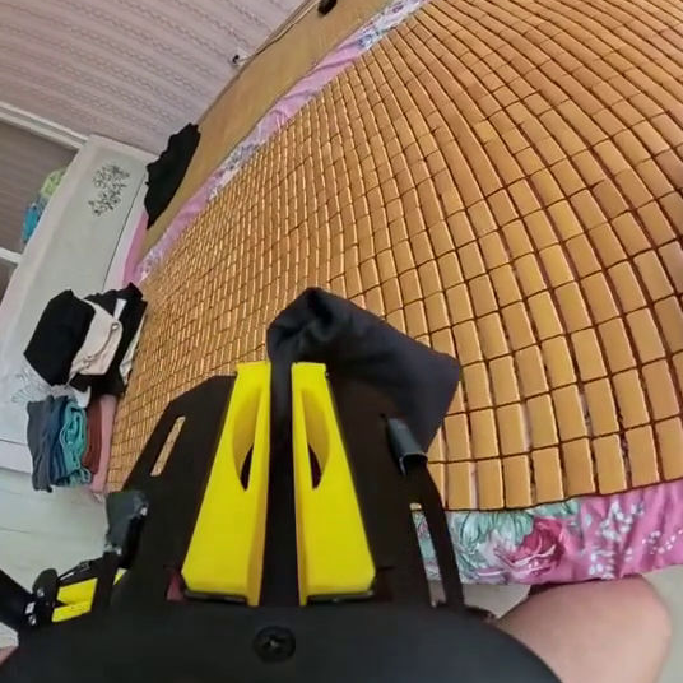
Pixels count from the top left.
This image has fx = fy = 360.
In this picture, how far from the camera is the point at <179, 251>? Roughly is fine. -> 99 cm
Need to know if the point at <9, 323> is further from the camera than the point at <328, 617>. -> yes
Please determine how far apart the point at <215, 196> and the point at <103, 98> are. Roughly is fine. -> 136 cm
